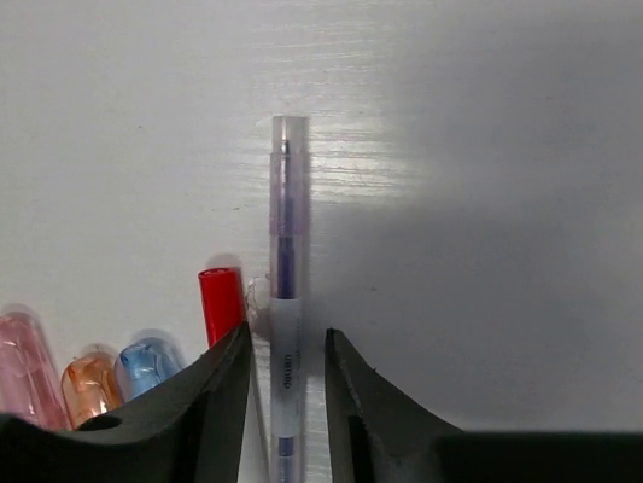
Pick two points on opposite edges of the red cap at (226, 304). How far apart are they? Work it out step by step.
True size ≈ 1.3 cm
Endpoints: (203, 308), (242, 302)
Apparent size = √((242 − 203)² + (308 − 302)²) = 39 px
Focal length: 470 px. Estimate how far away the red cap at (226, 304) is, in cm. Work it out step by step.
Depth = focal length × true size ÷ apparent size = 470 × 1.3 ÷ 39 = 15.7 cm
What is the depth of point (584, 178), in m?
0.122
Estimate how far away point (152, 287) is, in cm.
16.2
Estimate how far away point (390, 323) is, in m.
0.145
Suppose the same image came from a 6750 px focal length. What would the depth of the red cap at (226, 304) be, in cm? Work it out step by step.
Depth = focal length × true size ÷ apparent size = 6750 × 1.3 ÷ 39 = 225.0 cm
